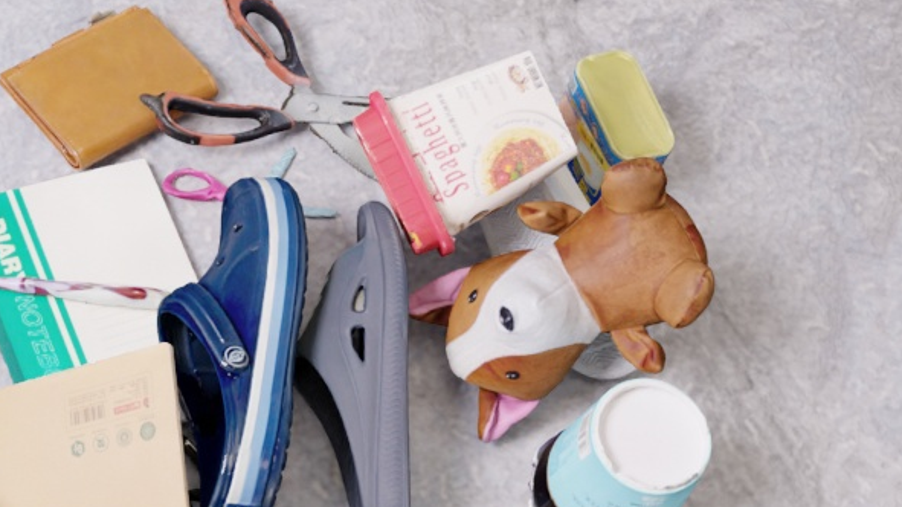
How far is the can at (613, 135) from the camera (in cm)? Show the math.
Endpoints: (601, 52), (660, 162)
Physical size ≈ 9.5 cm
Size in the image = √((660 - 601)² + (162 - 52)²) = 125 px
Focal length ≈ 1400 px
Depth = focal length · physical size / size in the image = 1400 · 9.5 / 125 = 106.4 cm
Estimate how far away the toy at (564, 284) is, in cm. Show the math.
Endpoints: (446, 351), (706, 245)
Physical size ≈ 18.7 cm
Size in the image = √((706 - 446)² + (351 - 245)²) = 281 px
Depth = focal length · physical size / size in the image = 1400 · 18.7 / 281 = 93.2 cm
